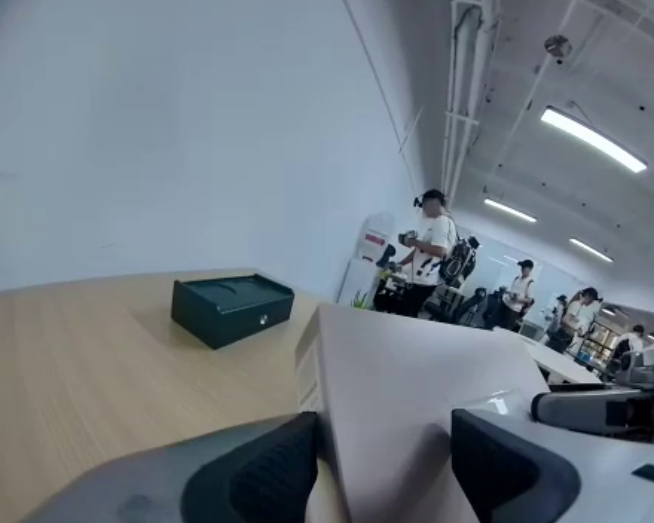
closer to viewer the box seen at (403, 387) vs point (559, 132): box seen at (403, 387)
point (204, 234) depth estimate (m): 0.797
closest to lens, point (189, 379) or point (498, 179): point (189, 379)
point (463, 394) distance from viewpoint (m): 0.089
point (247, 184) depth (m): 0.895
